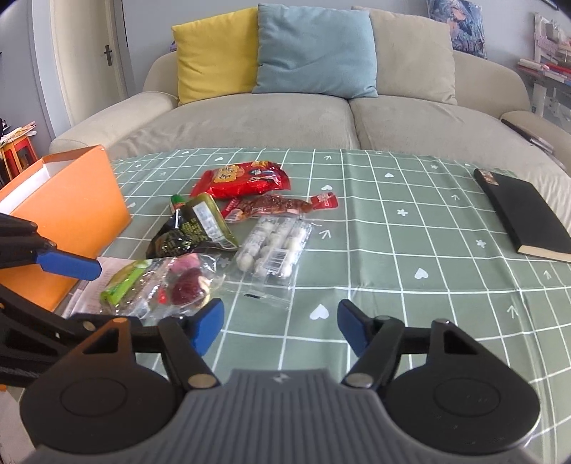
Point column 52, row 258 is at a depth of 13.4 centimetres.
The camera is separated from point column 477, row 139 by 49.8 centimetres.
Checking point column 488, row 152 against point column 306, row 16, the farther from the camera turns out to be point column 306, row 16.
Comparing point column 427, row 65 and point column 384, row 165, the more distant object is point column 427, row 65.
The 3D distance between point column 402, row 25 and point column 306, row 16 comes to 37.9 centimetres.
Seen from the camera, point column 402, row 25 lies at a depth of 70.6 centimetres.
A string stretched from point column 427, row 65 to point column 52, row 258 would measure 115.3 centimetres.
